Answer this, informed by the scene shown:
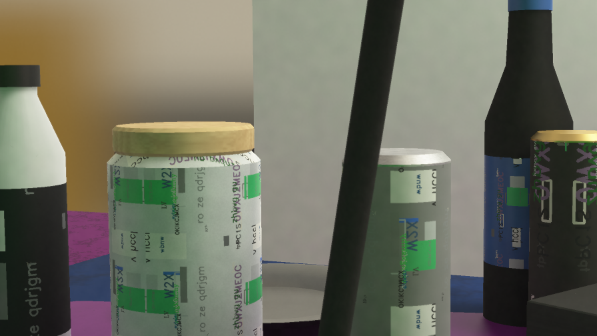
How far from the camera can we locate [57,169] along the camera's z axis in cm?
58.9

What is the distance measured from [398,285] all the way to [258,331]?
112 mm

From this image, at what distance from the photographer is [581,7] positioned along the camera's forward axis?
108.3cm

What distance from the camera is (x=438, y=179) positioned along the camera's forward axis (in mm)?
458

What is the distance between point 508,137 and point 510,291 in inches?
4.11

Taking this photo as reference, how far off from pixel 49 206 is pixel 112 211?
7.9 centimetres

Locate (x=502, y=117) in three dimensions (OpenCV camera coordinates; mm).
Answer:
(138, -34, 660)

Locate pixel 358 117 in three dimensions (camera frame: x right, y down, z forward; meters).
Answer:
(0.020, -0.017, 0.326)

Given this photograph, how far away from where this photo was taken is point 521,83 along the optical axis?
658mm

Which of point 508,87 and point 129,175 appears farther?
point 508,87

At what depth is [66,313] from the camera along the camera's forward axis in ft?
1.979

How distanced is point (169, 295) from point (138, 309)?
20mm

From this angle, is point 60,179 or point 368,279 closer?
point 368,279

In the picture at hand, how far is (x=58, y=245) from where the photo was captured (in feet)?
1.941

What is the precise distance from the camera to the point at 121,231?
515 millimetres

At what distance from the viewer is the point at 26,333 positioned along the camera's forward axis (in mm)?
581

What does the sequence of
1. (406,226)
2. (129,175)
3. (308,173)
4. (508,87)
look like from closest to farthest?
(406,226)
(129,175)
(508,87)
(308,173)
